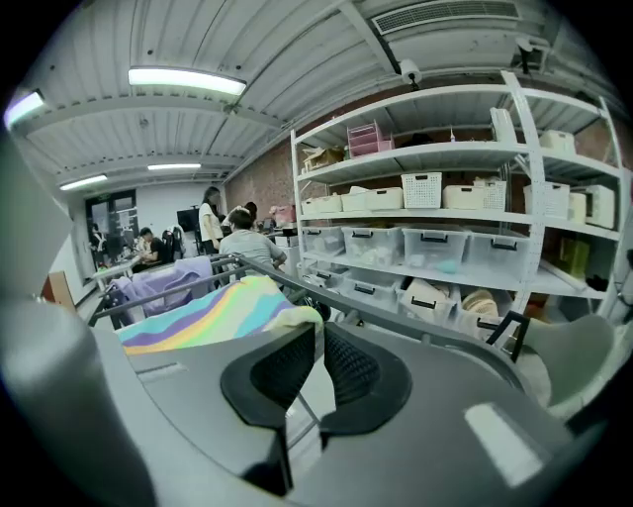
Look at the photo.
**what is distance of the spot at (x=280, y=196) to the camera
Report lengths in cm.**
Maybe 272.1 cm.

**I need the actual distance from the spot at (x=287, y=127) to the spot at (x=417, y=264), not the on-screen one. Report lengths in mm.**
Estimated: 2767 mm.

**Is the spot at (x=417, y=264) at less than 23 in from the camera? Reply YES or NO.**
NO.

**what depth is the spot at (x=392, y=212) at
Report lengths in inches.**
37.3 in from the camera.

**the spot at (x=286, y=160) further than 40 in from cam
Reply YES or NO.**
YES.

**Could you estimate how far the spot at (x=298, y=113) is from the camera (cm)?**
About 205.1 cm from the camera.

